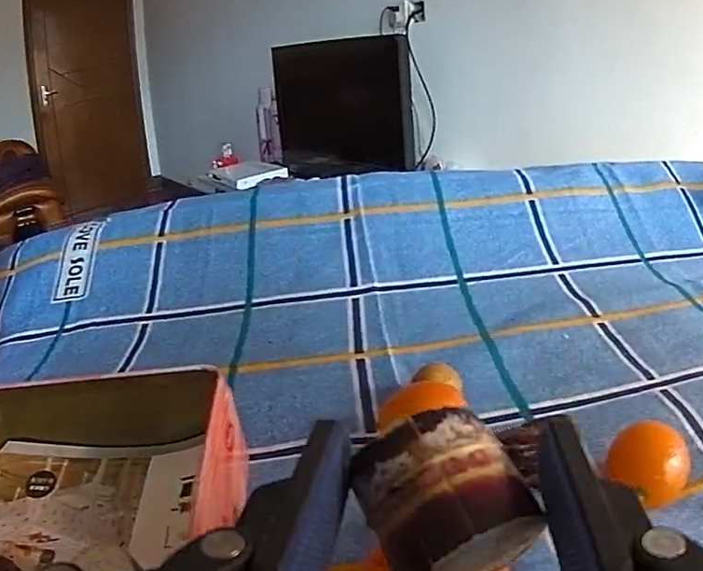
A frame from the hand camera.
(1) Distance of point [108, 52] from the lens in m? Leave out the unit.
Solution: 3.88
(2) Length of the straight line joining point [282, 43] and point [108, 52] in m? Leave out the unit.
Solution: 2.28
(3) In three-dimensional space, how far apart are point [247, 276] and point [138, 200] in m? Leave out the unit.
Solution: 4.35
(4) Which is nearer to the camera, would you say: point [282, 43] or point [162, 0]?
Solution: point [282, 43]
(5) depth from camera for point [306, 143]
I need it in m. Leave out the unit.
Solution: 2.13
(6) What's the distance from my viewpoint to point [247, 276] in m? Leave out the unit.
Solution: 0.43
